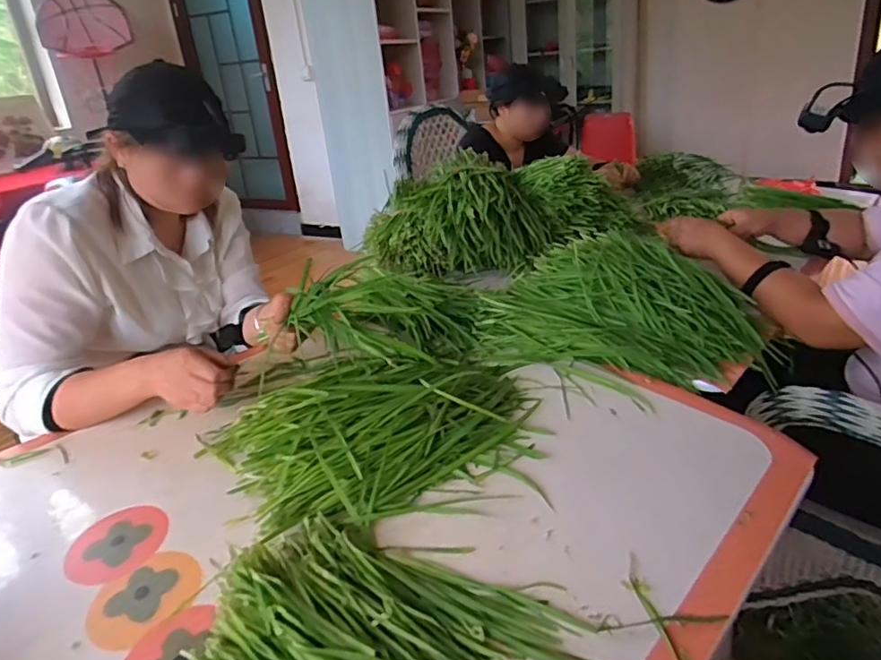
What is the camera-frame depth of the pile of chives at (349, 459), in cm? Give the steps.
Edges: (244, 492), (506, 375)
True span across the view ~ 35.1 cm
Apparent span = sqrt((506 - 244)**2 + (492 - 375)**2) = 287 px
Focal length ~ 550 px
Distance = focal length * true span / apparent span = 550 * 35.1 / 287 = 67.3 cm
